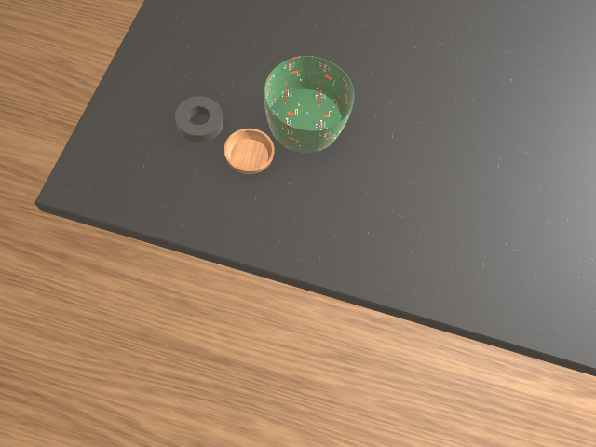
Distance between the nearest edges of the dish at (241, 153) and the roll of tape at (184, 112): 2.3 centimeters
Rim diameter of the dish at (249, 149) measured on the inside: 6.3 centimeters
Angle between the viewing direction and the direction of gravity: 24 degrees
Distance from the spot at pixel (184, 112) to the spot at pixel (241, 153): 10.1 centimeters
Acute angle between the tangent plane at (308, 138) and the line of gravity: 4 degrees
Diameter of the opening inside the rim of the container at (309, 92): 12.2 centimeters
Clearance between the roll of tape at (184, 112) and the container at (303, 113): 6.3 centimeters
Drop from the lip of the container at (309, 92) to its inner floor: 6.5 centimeters
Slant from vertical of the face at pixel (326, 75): 5 degrees
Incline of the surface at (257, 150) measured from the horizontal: 0 degrees
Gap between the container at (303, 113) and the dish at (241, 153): 1.0 centimeters
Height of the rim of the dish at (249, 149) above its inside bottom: 1.7 centimeters
